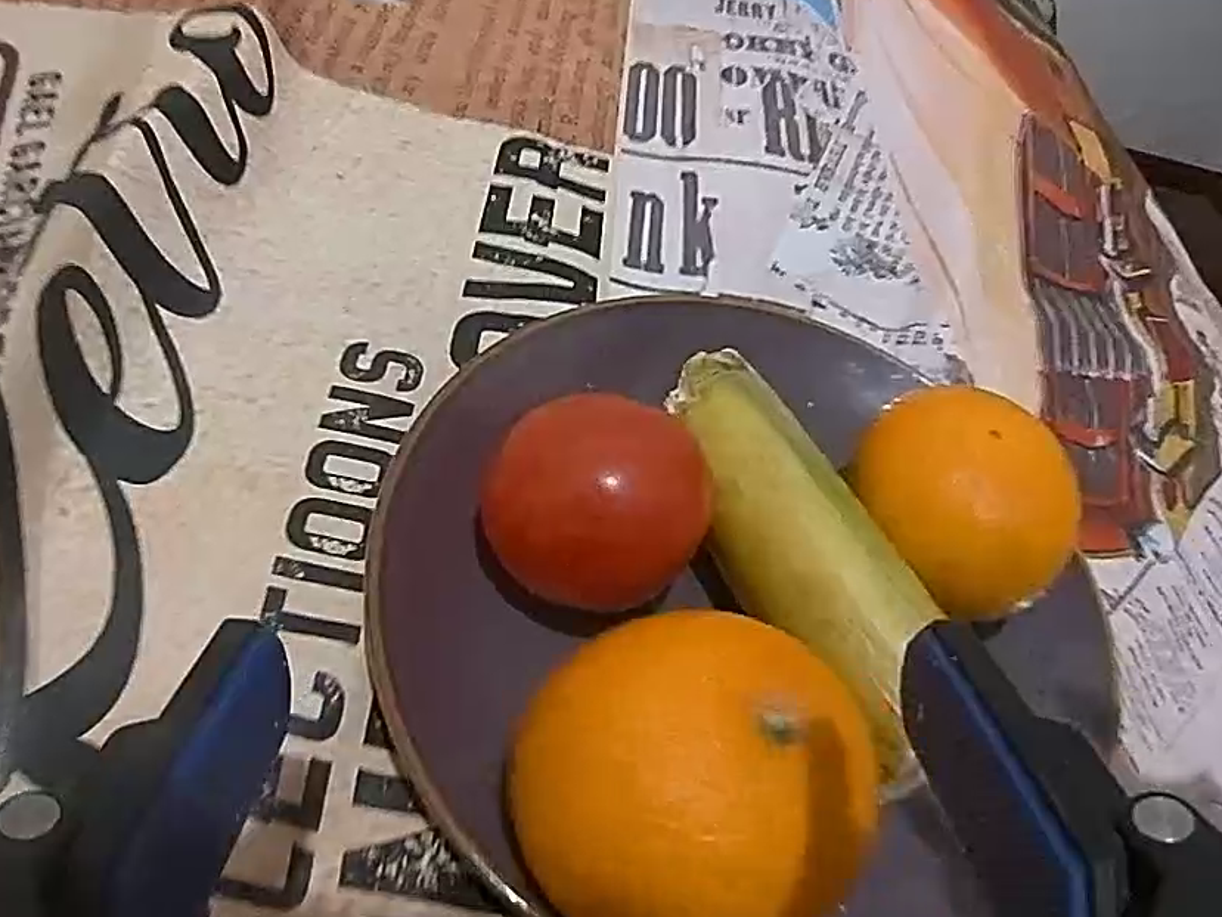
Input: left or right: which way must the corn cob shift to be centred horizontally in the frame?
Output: Left
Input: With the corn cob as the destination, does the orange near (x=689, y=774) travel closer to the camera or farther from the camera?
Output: Farther
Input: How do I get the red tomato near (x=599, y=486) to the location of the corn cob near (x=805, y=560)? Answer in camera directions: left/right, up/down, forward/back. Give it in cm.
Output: 4.5cm right; 1.8cm down; 0.9cm forward
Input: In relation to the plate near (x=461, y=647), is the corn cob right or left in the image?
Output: Right
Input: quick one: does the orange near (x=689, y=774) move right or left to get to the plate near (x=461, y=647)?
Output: Left
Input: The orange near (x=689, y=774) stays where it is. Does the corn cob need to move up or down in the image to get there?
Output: Down
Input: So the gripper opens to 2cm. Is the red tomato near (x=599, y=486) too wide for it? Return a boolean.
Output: True
